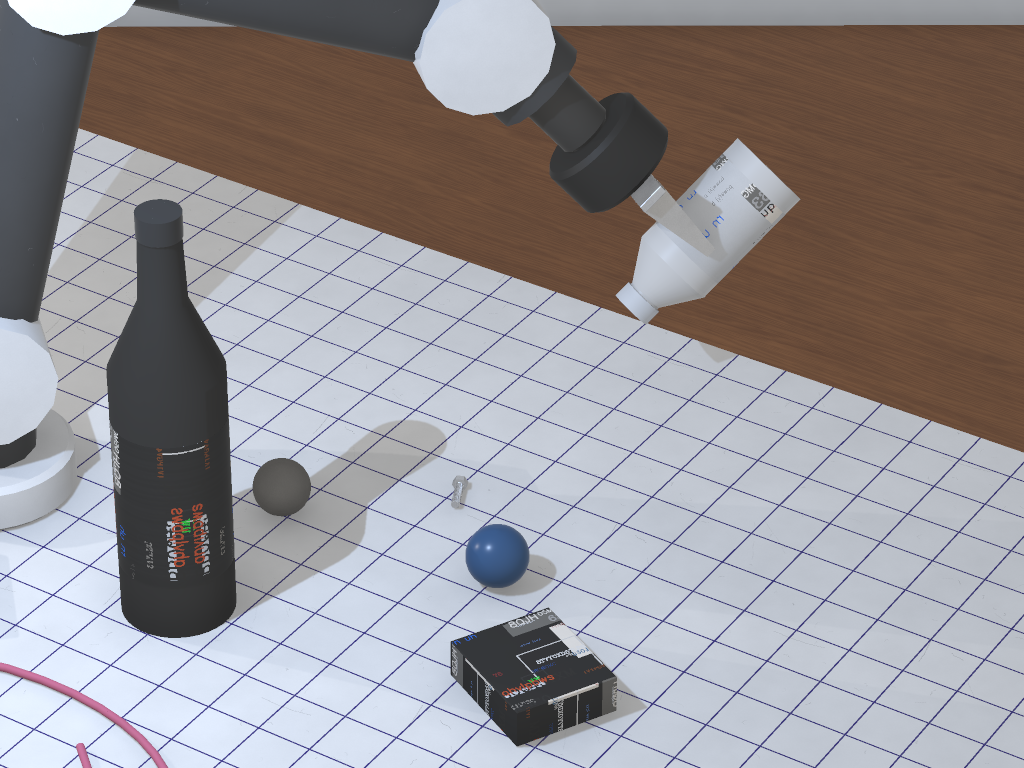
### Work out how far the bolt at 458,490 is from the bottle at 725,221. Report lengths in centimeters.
roughly 26cm

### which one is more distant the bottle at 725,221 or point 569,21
point 569,21

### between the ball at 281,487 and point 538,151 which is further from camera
point 538,151

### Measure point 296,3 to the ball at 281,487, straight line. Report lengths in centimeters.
roughly 33cm

